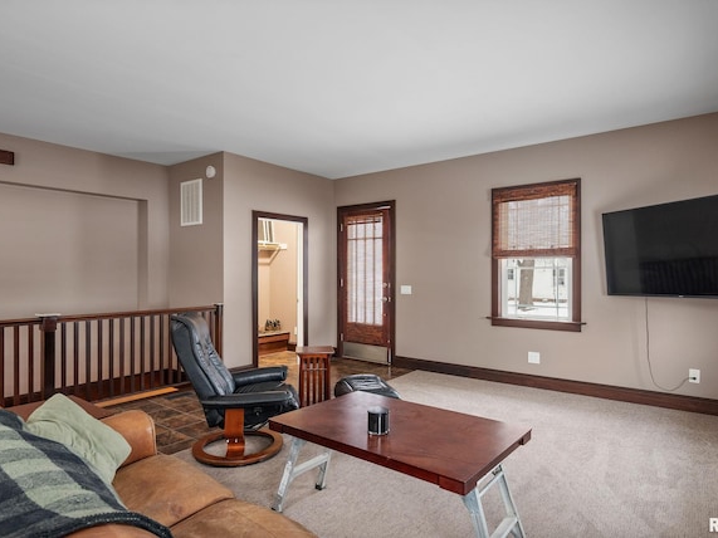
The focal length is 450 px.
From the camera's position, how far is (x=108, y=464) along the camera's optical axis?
64.9 inches

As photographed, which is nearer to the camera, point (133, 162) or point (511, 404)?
point (511, 404)

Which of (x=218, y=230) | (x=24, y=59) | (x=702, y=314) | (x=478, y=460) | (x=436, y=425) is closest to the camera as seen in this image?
(x=478, y=460)

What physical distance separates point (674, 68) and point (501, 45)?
53.7 inches

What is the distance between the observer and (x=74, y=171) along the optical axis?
522 centimetres

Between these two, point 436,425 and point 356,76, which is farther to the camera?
point 356,76

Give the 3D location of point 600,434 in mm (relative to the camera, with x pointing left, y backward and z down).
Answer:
(-1940, -3596, 1328)

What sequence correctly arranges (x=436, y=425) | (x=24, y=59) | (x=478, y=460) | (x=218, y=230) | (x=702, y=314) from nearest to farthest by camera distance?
(x=478, y=460), (x=436, y=425), (x=24, y=59), (x=702, y=314), (x=218, y=230)

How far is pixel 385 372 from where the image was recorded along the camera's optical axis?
232 inches

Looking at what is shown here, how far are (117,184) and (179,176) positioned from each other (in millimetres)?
727

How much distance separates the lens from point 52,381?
4.09 m

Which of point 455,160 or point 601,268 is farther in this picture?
point 455,160

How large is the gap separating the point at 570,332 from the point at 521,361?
0.65m

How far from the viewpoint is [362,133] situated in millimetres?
4754

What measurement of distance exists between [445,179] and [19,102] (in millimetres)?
4415

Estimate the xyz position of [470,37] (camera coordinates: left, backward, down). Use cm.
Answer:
(-70, -280, -144)

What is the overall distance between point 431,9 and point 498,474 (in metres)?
2.47

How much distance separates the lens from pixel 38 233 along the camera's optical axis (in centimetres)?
515

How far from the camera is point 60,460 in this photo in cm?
115

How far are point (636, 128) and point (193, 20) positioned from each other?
4.11 meters

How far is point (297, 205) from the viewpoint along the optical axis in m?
6.33

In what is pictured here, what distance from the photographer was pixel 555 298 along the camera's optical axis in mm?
5007

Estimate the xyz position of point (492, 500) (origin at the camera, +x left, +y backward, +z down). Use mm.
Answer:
(-761, -2564, 1323)
